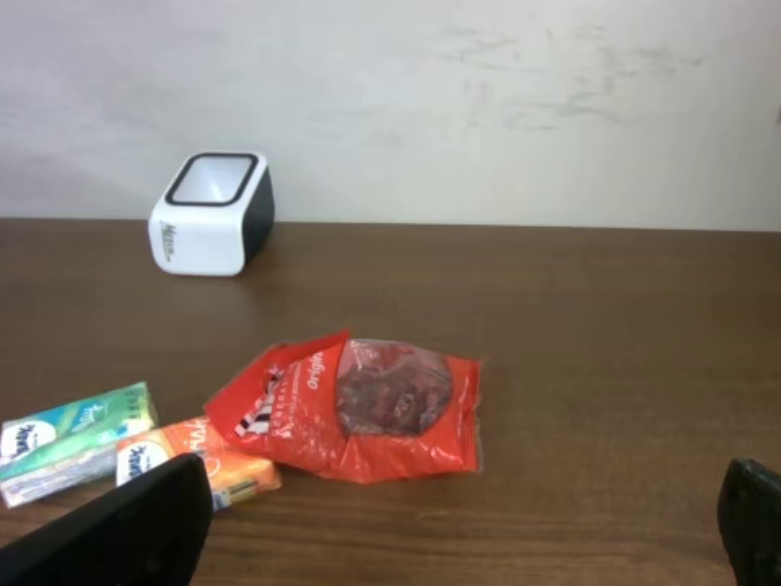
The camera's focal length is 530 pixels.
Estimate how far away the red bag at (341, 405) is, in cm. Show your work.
Actual span ≈ 14.3 cm
Opposite edges: (225, 387), (475, 427)
Span in pixels = √((475 - 225)² + (427 - 387)²) = 253 px
Distance from the camera = focal length · actual span / span in pixels = 530 · 14.3 / 253 = 30.0 cm
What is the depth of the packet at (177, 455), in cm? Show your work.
Actual span ≈ 8.9 cm
Opposite edges: (120, 441), (280, 481)
Span in pixels = √((280 - 120)² + (481 - 441)²) = 165 px
Distance from the camera = focal length · actual span / span in pixels = 530 · 8.9 / 165 = 28.6 cm
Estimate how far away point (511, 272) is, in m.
0.527
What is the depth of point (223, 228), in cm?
48.4
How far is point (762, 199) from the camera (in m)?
0.612
